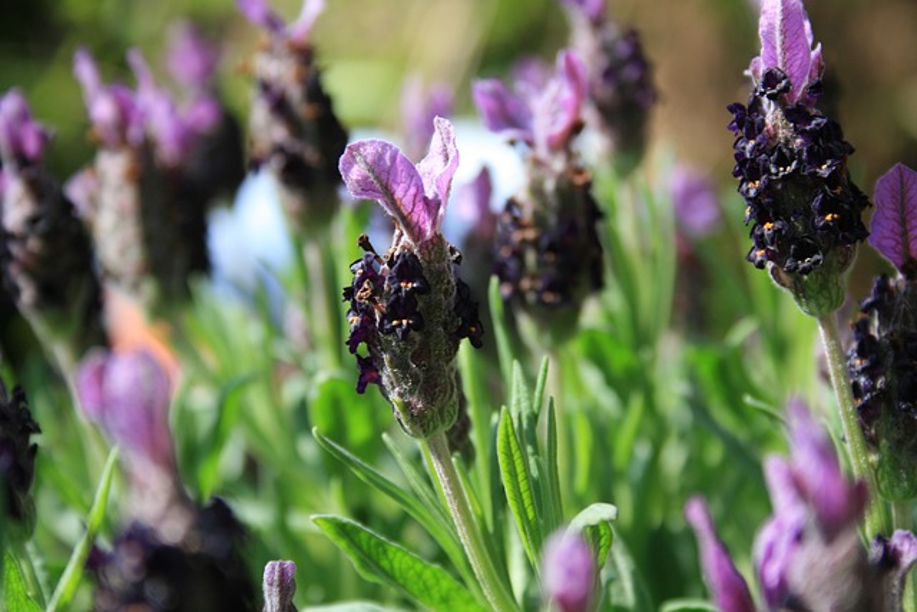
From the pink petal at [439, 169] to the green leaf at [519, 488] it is 4.3 cm.
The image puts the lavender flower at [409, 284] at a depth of 21.4 cm.
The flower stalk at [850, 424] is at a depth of 22.0 cm.
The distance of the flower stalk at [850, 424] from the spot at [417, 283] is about 5.6 cm.
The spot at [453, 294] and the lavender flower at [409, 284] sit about 0.7 cm from each other.
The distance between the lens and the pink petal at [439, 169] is 21.3 cm.
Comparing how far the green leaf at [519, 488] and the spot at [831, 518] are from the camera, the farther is the green leaf at [519, 488].
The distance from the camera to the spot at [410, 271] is 21.5 cm.
